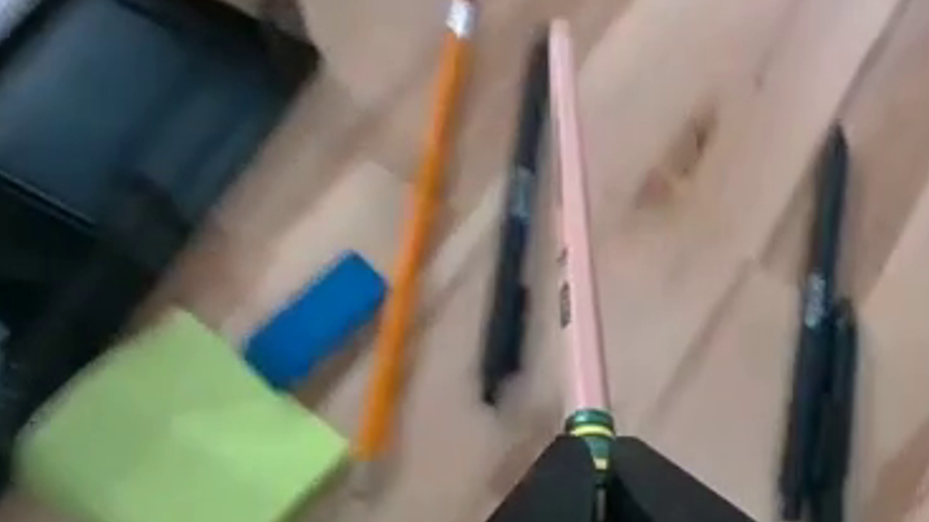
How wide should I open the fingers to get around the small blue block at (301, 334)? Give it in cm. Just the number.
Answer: 2.2
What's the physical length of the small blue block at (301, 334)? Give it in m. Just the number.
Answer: 0.048
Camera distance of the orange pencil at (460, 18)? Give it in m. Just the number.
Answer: 0.310
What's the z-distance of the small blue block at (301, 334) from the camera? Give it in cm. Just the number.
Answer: 26.2
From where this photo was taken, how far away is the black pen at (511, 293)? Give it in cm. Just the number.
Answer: 27.4
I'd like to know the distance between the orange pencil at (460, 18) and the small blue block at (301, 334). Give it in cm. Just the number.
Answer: 13.7
